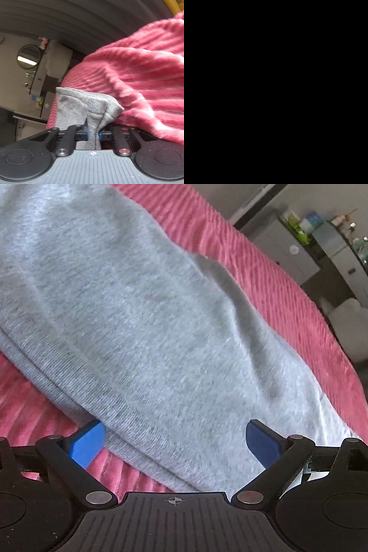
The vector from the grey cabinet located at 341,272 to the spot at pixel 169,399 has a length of 158.8 cm.
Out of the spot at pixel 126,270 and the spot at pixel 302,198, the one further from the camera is the spot at pixel 302,198.
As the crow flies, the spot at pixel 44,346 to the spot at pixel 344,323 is 162.9 cm.
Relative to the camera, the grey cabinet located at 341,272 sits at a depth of 129.1 cm.
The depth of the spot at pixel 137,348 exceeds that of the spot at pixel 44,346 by 5.5 cm.
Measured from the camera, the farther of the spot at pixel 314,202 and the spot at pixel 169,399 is the spot at pixel 314,202.
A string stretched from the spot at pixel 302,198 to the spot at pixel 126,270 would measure 173.6 cm.
